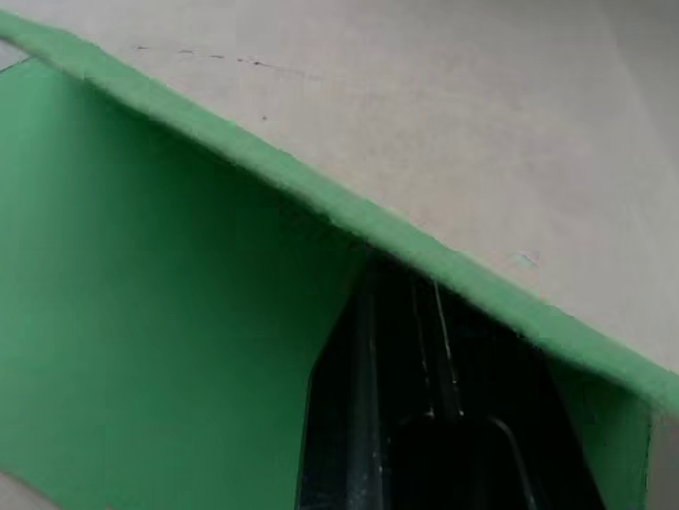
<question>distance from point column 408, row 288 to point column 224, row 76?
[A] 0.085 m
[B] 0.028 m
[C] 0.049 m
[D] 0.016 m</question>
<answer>A</answer>
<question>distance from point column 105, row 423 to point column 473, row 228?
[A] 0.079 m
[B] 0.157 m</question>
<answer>A</answer>
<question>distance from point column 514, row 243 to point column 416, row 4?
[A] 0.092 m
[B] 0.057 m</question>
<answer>A</answer>
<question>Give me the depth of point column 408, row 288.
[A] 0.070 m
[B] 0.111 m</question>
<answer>A</answer>
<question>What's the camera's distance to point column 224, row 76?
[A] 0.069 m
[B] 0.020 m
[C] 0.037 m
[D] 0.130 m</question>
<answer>D</answer>
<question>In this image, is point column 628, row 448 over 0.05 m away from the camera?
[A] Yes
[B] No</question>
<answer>A</answer>
